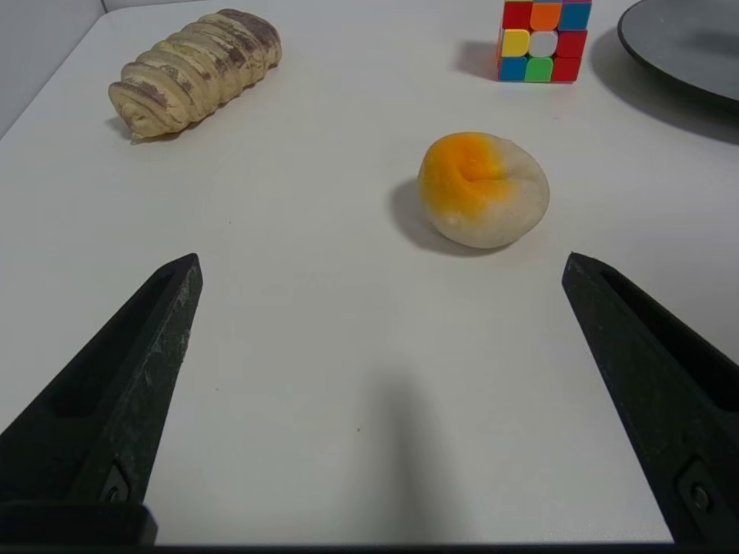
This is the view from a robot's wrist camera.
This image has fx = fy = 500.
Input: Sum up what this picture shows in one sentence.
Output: A gripper's two dark fingers reach over a white table holding a croissant-like pastry, a rounded pale and orange-yellow object, a colourful puzzle cube and part of a dark grey plate.
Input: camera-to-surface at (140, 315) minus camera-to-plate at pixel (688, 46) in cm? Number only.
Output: -29.8
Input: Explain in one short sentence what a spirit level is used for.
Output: A spirit level is used to check whether a surface is perfectly horizontal or vertical.
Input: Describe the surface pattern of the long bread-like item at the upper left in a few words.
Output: Ridged, with brown streaks
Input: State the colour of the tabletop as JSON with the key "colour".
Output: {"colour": "white"}
